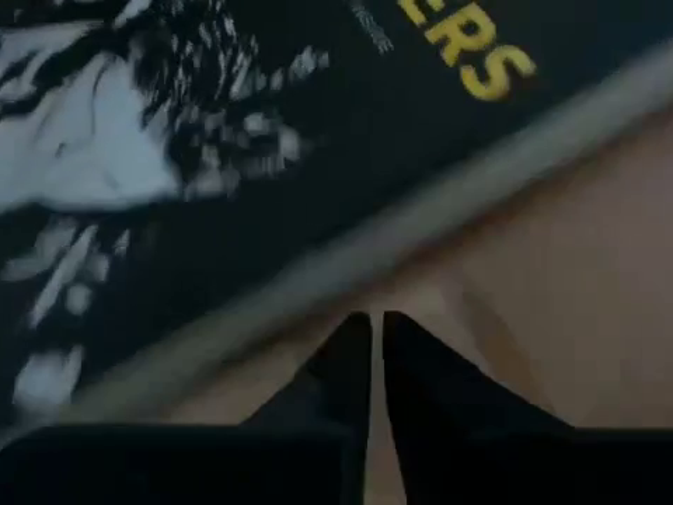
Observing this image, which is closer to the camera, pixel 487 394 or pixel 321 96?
pixel 487 394

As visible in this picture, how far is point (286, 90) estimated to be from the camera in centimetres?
10.8

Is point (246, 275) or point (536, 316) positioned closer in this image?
point (246, 275)

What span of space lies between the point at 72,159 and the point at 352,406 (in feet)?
0.34

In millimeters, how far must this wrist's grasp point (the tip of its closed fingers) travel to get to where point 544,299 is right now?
48

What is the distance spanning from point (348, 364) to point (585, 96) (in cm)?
6.9

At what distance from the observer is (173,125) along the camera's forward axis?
114 millimetres

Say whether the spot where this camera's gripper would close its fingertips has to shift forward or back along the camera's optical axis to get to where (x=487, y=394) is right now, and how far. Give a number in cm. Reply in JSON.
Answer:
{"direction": "back", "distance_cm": 4.3}

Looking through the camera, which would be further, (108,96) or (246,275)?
(108,96)

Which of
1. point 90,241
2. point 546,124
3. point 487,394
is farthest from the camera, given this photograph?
point 90,241

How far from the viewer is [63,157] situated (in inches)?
4.74

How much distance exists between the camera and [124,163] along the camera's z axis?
115 mm

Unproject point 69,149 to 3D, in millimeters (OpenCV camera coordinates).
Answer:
(-72, -28, 121)

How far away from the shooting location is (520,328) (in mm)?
121

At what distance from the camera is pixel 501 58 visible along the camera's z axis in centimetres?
9.5

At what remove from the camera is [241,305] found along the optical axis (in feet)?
0.32

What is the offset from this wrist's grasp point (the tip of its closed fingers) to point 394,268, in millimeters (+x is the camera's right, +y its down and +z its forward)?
(8, -14, 23)

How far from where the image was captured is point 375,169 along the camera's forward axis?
9.6 centimetres

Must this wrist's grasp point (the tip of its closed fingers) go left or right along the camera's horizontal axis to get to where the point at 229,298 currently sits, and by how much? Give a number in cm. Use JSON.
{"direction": "left", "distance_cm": 3.2}

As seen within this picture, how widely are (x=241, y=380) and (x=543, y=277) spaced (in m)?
0.09

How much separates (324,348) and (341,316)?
0.05 m

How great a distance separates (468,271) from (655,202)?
51 mm

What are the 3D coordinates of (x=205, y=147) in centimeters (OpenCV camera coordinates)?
(-3.2, -2.5, 11.0)

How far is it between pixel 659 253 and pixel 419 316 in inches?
2.48

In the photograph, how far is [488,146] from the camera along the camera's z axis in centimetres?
9.1

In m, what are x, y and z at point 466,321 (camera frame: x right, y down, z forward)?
(0.035, 0.019, 0.124)

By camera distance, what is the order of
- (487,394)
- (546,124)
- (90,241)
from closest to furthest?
(487,394) → (546,124) → (90,241)
